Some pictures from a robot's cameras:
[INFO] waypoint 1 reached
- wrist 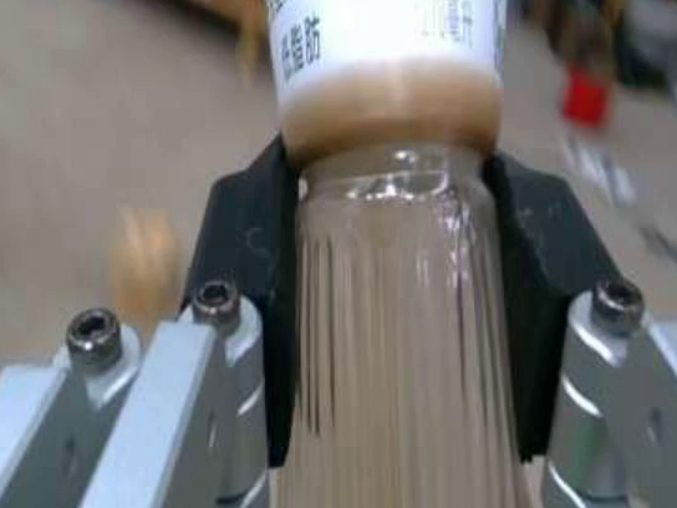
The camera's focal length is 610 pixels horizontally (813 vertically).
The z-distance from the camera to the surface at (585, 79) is 2.3 metres.
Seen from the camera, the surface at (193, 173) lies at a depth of 1.3 metres.
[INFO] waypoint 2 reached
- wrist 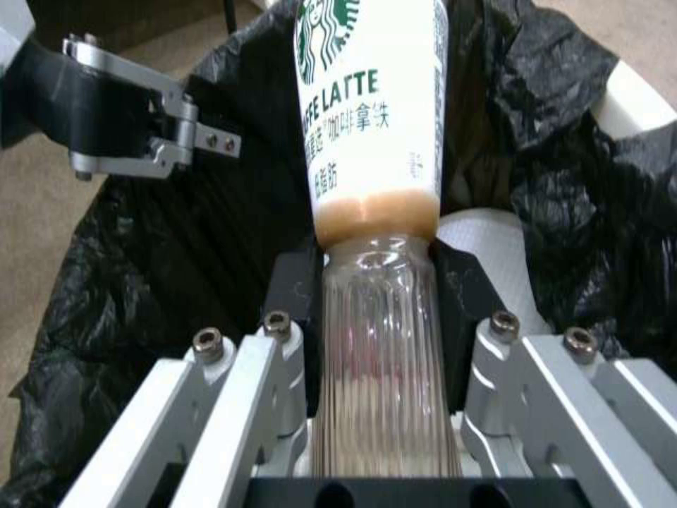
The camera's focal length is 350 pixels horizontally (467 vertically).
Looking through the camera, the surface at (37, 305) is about 0.5 metres away.
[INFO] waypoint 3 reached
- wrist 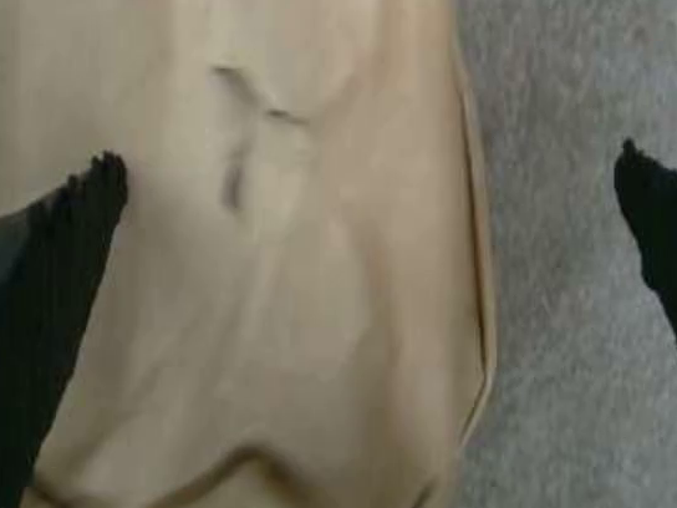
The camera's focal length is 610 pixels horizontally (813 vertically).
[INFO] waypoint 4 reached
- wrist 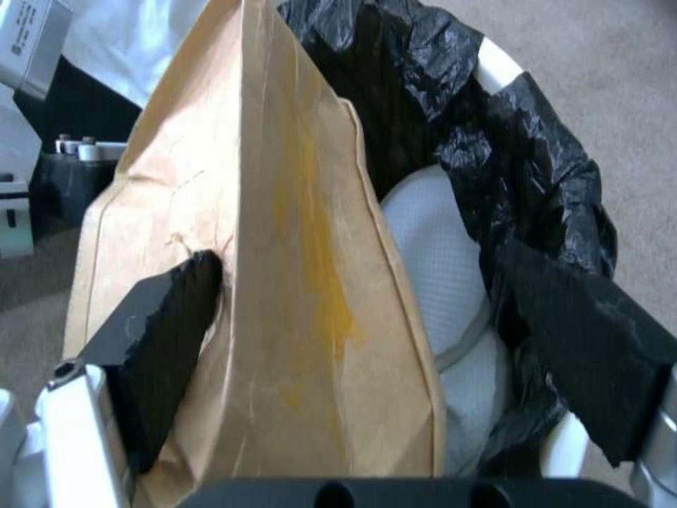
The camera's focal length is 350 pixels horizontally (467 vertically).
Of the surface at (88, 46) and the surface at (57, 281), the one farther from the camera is the surface at (57, 281).
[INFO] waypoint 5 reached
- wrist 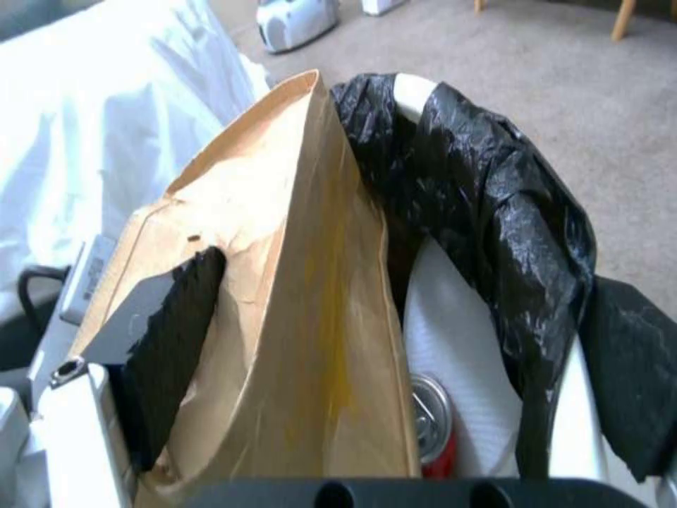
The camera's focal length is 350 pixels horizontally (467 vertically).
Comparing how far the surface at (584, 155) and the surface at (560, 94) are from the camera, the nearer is the surface at (584, 155).
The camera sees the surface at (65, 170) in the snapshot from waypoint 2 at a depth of 0.7 metres.
